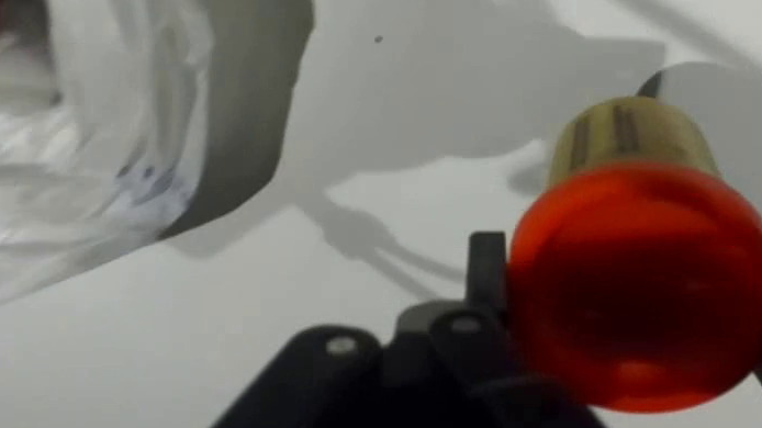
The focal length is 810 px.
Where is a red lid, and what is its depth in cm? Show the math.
Position in the image: (643, 263)
Edges: (646, 162), (646, 412)
Size in the image = 412 - 162 = 250 px
Real size: about 4.5 cm
Distance = focal length * real size / size in the image = 810 * 4.5 / 250 = 14.6 cm
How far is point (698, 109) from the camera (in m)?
0.254
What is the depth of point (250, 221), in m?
0.310
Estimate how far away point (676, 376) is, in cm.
14.3
